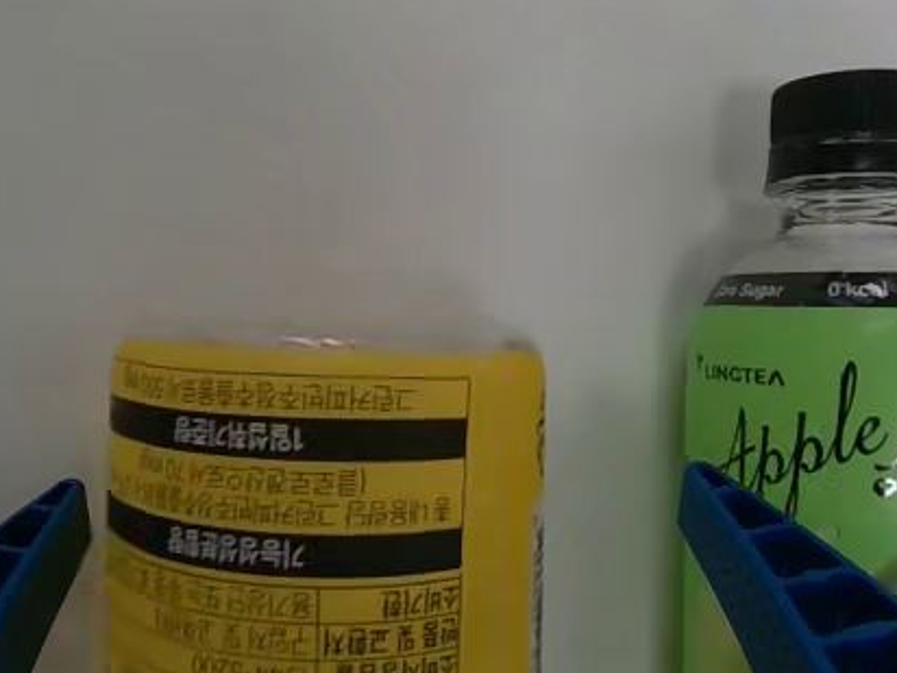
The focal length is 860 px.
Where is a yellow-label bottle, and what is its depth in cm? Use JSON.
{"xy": [323, 641], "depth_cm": 9.6}
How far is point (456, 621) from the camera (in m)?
0.101
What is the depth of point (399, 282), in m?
0.171
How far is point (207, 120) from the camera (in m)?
0.158
